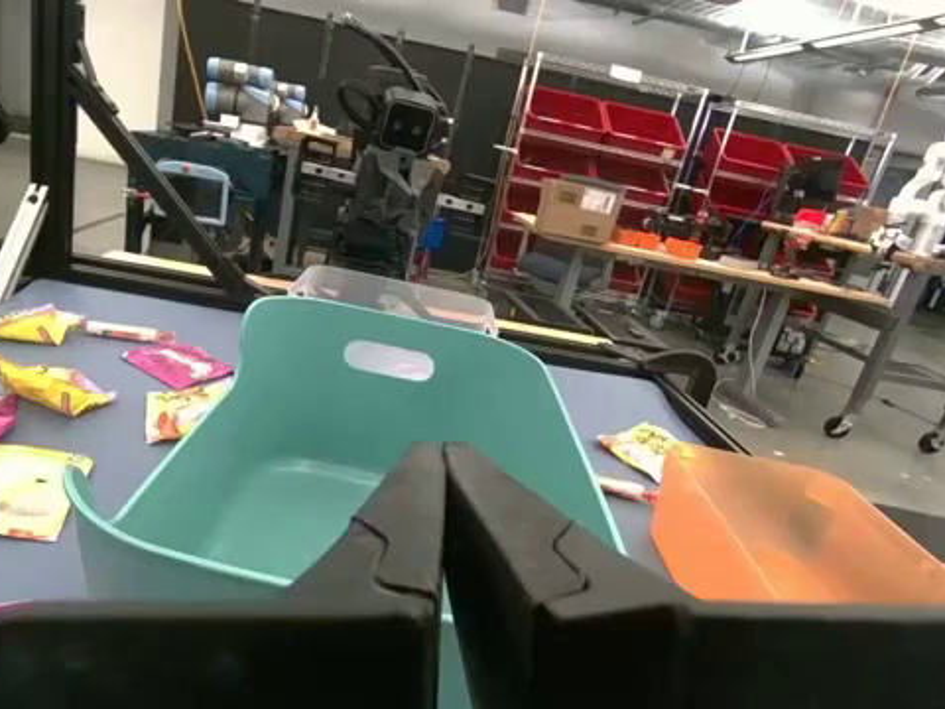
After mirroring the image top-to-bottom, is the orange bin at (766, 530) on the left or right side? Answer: right
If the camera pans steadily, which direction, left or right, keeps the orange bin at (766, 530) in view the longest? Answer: right
